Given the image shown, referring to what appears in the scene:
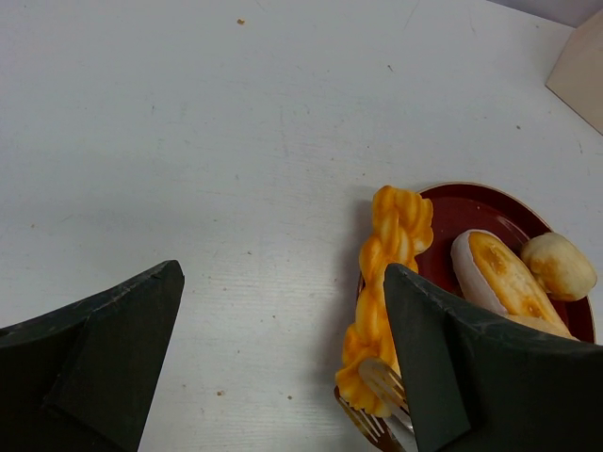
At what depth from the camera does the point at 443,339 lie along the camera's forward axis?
89 millimetres

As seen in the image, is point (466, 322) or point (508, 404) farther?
point (466, 322)

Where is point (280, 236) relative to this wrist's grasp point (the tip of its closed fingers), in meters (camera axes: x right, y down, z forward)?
(-0.009, -0.009, 0.237)

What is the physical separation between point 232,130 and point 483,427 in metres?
0.38

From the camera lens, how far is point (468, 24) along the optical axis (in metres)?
0.55

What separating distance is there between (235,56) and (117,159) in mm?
181

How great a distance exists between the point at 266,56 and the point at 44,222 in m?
0.30

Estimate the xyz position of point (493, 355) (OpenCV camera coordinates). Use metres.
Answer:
(0.036, 0.023, 0.067)

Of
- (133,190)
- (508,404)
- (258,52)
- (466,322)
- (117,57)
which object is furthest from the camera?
(258,52)

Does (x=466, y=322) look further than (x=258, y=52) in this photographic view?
No

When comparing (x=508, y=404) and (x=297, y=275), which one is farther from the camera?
(x=297, y=275)

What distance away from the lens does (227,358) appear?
0.34m

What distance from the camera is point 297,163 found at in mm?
413

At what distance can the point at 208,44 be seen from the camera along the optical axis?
1.383 ft

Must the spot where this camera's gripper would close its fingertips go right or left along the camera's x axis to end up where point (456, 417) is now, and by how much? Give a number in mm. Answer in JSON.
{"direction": "right", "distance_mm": 42}

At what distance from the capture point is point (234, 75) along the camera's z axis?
420 millimetres

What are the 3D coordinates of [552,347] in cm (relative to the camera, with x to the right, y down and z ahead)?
(4.5, 2.1, 6.4)

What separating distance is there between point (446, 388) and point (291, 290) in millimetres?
291

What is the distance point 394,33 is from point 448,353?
520 mm

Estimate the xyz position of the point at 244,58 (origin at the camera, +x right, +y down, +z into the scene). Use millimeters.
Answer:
(-58, -199, 429)

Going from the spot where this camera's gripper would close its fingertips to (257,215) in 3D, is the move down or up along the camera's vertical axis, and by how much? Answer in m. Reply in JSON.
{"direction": "up", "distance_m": 0.032}

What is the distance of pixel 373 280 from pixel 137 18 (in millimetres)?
381

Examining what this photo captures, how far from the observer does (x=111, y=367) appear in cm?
9.4

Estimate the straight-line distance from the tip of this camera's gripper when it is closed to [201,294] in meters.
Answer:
0.22

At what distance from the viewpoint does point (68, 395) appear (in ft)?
0.25

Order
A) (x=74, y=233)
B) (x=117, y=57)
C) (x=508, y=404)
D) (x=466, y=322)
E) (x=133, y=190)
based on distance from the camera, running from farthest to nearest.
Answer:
(x=117, y=57) > (x=133, y=190) > (x=74, y=233) > (x=466, y=322) > (x=508, y=404)

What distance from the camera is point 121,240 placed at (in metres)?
0.34
